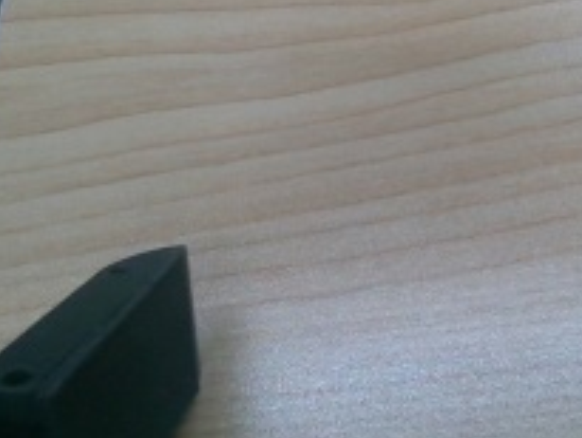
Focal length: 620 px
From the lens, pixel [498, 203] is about 11.2 cm away.
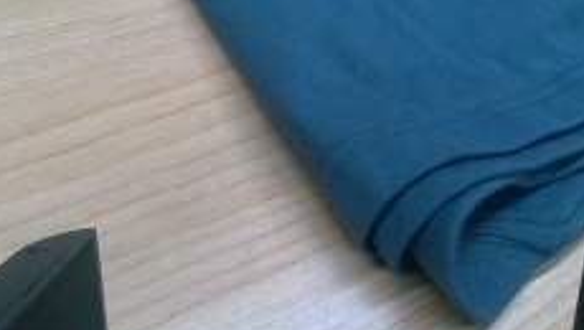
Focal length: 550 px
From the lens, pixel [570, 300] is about 14.6 cm away.
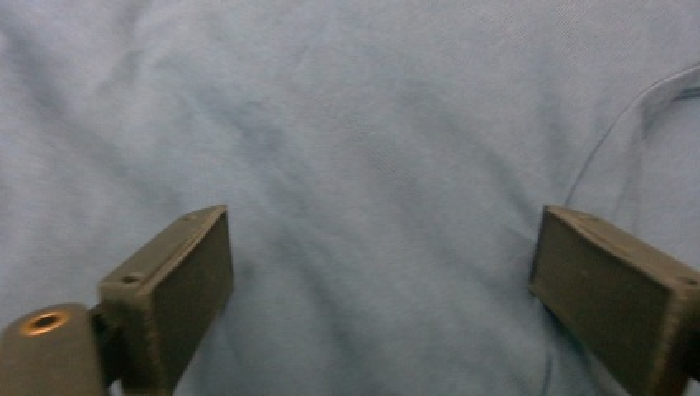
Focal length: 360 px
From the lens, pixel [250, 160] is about 13.2 cm away.
